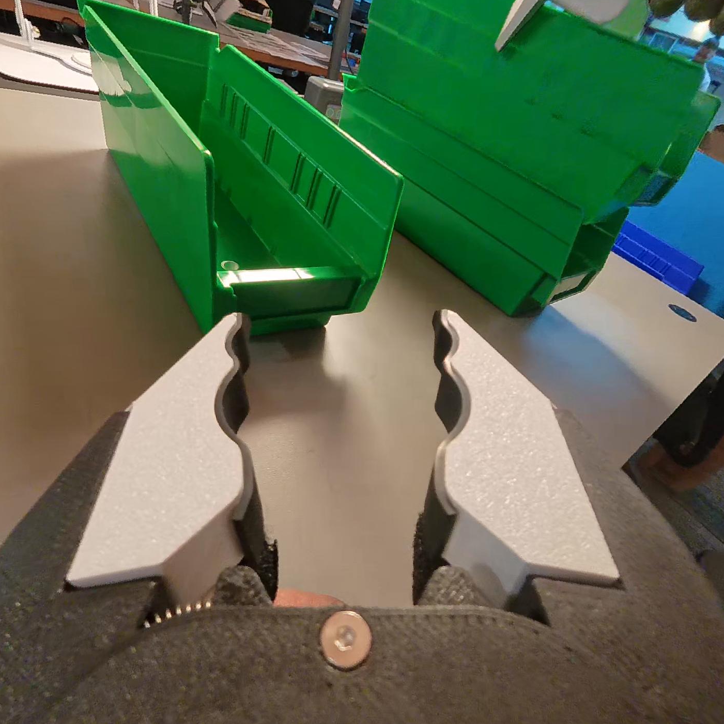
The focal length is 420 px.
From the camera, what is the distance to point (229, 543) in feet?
0.226

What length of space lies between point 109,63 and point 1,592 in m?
0.305

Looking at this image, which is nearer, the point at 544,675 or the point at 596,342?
the point at 544,675

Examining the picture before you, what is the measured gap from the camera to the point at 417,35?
1.142ft

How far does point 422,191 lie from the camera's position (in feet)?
1.286

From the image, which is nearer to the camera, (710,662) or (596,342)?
(710,662)

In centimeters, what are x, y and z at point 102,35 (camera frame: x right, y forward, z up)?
(-15.8, 24.5, 19.8)

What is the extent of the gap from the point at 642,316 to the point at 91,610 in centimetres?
55.0

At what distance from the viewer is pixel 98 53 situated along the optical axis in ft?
0.876

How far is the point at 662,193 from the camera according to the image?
337mm

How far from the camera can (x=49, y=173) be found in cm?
29.8

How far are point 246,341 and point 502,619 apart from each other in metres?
0.094

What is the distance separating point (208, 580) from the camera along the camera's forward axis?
6.7 centimetres

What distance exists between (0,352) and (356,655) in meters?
0.211

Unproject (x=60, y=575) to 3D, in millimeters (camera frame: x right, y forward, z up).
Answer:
(-44, 59, -31)

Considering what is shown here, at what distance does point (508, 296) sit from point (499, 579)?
1.075 feet

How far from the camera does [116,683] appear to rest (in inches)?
1.80

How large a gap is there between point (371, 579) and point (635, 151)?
0.987 ft

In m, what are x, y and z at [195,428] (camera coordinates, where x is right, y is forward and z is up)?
(-0.035, 0.085, -0.014)

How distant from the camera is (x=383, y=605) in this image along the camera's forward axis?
0.523 ft
